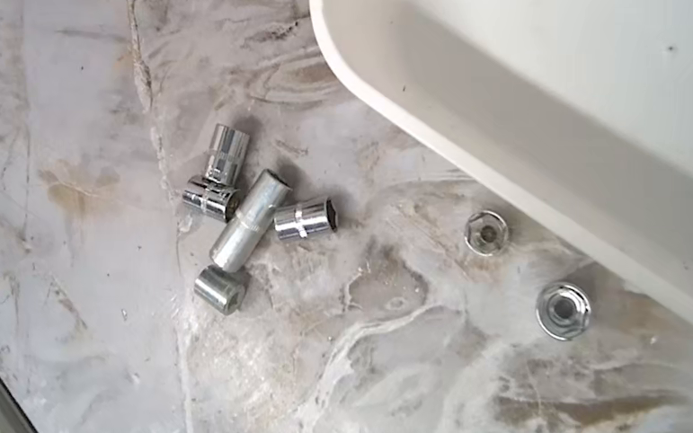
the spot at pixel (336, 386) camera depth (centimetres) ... 27.7
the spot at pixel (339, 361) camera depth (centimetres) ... 27.7
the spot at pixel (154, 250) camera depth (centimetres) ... 31.2
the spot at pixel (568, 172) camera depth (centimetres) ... 24.7
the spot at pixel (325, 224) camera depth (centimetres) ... 26.7
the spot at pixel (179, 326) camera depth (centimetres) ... 30.5
